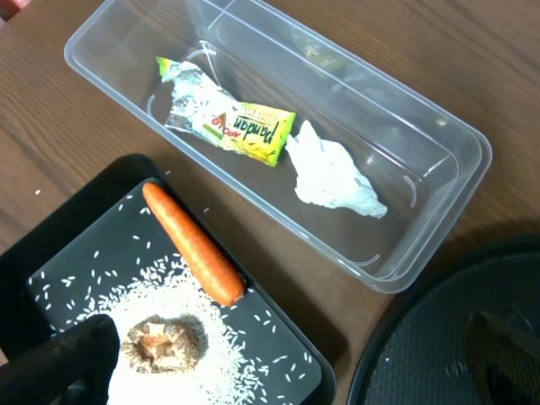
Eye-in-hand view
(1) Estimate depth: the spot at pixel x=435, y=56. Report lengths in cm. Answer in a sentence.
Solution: From the lens, the spot at pixel x=435, y=56 is about 37.2 cm away.
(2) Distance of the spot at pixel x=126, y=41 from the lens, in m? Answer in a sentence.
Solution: From the viewpoint of this photo, the spot at pixel x=126, y=41 is 0.348 m away.
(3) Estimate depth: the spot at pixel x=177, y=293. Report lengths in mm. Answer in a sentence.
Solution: From the viewpoint of this photo, the spot at pixel x=177, y=293 is 336 mm away.
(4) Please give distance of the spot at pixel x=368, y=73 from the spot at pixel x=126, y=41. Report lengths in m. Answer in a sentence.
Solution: distance from the spot at pixel x=368, y=73 to the spot at pixel x=126, y=41 is roughly 0.228 m
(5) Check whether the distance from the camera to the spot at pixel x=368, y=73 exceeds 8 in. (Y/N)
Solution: Y
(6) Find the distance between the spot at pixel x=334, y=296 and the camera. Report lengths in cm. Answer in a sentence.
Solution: In this image, the depth of the spot at pixel x=334, y=296 is roughly 32.3 cm.
